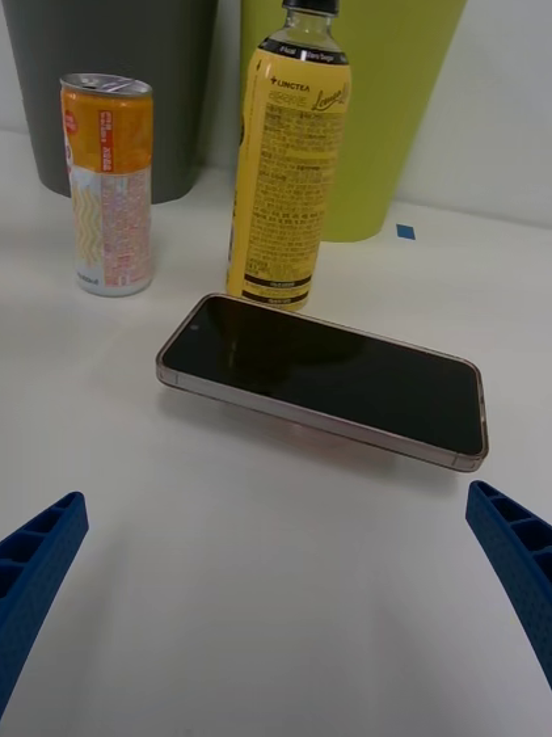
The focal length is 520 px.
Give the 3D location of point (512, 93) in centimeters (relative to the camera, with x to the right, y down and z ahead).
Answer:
(26.2, -30.5, 55.6)

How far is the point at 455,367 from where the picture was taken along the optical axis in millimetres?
281

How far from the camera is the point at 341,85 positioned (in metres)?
0.29

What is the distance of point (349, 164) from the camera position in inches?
17.80

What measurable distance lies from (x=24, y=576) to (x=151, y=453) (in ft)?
0.47

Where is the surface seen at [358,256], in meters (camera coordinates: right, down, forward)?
(0.077, -0.105, 0.480)

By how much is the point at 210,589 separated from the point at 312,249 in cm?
23.1

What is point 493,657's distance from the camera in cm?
19.8

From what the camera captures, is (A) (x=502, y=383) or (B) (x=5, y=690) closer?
(B) (x=5, y=690)

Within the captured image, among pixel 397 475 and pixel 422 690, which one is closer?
pixel 422 690

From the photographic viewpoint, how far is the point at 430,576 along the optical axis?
222mm

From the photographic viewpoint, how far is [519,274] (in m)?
0.50

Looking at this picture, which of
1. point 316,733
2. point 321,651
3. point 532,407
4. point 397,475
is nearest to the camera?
point 316,733

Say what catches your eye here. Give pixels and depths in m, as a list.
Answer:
- taller orange-and-white can (108,181): 0.307 m
- gray bin (110,12): 0.385 m
- yellow plastic bottle (290,148): 0.298 m
- light green bin (386,78): 0.409 m
- black phone (323,374): 0.261 m

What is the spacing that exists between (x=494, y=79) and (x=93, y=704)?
2.123 feet

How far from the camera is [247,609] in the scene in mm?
199

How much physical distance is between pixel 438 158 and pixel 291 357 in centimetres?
46.0

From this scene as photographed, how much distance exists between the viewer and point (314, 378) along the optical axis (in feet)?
0.84
